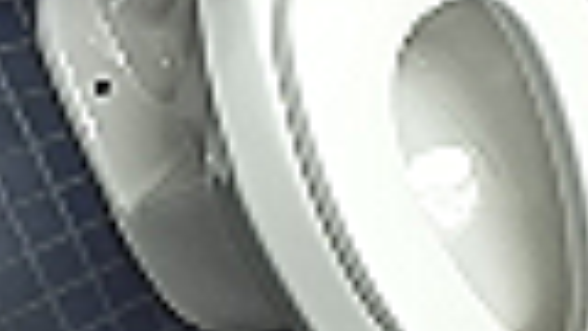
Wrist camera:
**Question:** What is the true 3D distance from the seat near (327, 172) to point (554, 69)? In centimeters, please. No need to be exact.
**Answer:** About 29 centimeters.

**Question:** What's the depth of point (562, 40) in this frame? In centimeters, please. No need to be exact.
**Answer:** Around 58 centimeters.

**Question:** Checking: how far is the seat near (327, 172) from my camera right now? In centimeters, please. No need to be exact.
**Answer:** Depth: 39 centimeters.

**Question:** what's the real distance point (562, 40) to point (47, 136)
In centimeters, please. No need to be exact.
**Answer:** It's about 55 centimeters.

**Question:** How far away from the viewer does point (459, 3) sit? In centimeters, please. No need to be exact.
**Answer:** Estimated at 58 centimeters.

